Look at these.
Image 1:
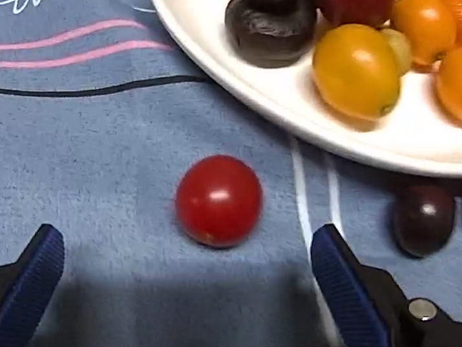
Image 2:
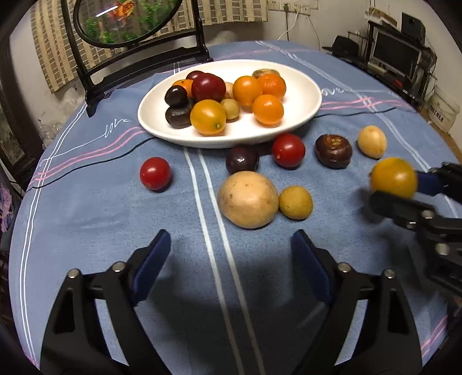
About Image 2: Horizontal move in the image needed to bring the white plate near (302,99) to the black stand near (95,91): left.
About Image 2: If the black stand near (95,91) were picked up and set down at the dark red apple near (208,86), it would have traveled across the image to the right.
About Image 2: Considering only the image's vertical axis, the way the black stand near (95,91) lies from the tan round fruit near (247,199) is up.
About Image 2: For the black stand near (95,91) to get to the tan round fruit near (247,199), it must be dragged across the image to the right.
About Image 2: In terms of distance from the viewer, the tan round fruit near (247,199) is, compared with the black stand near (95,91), closer.
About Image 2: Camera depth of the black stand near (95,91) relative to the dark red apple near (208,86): farther.
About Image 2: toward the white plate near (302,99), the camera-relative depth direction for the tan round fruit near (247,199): farther
